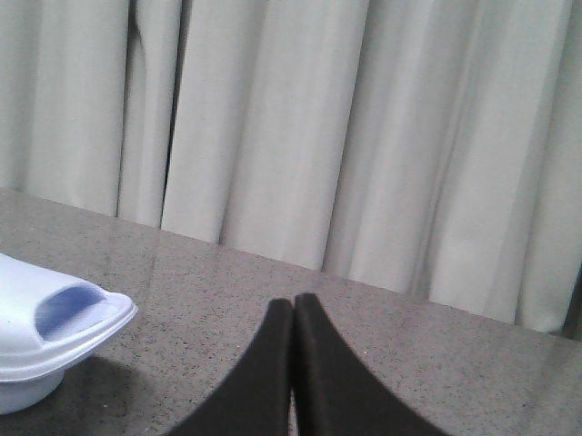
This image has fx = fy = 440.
From where the picture was taken, pixel (21, 93) is about 71.6cm away.
Straight-line distance, pixel (177, 149) to pixel (296, 78): 20.9cm.
The real-world distance between pixel (81, 143) and pixel (90, 133) is approximately 2.5cm.
Pixel (78, 159) and pixel (21, 93) sit about 14.2cm from each other.
